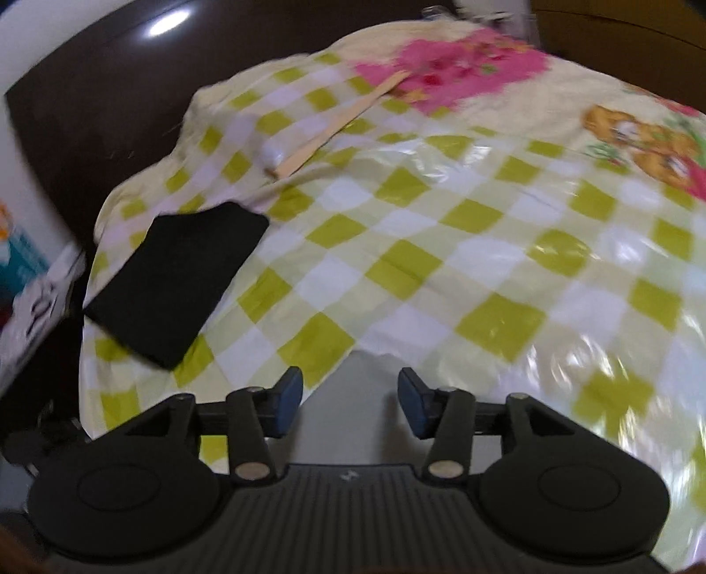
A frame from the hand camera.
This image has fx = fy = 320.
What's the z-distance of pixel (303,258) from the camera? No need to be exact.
Roughly 37 centimeters from the viewpoint.
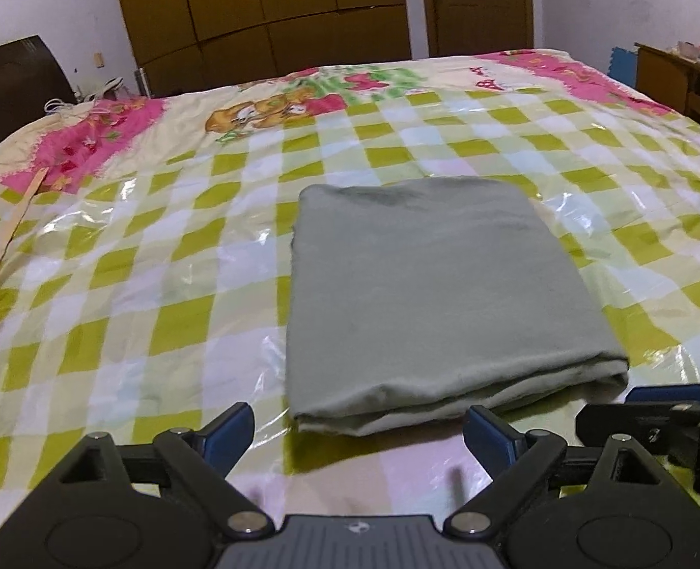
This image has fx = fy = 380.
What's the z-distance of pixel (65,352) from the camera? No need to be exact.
Roughly 28 centimeters from the viewpoint.
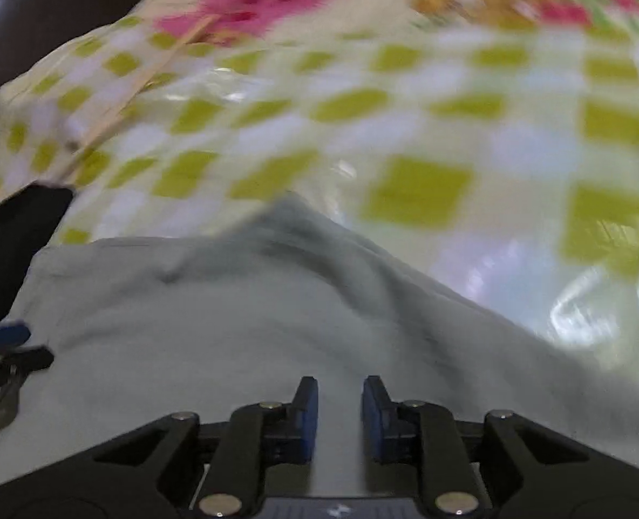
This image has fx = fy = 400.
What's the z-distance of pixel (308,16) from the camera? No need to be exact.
Roughly 67 centimeters from the viewpoint.
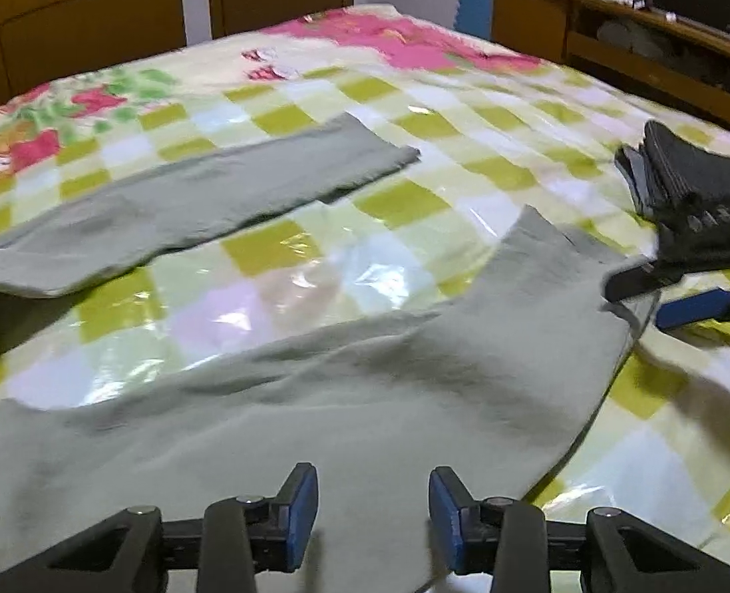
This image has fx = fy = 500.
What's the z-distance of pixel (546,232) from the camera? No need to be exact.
Roughly 36 centimeters from the viewpoint.
